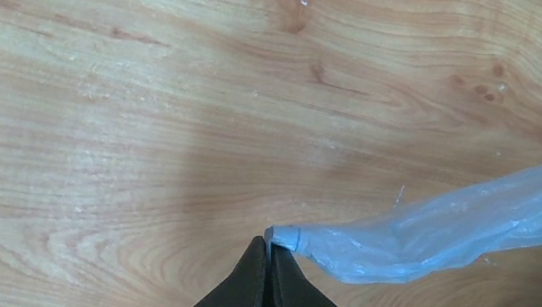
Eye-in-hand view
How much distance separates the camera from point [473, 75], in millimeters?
About 204 mm.
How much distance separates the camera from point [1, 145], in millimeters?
About 176 mm.
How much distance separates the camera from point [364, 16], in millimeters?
About 193 mm.
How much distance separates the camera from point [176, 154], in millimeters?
About 187 mm.
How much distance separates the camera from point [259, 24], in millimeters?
About 186 mm.
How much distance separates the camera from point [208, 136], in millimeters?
About 188 mm.
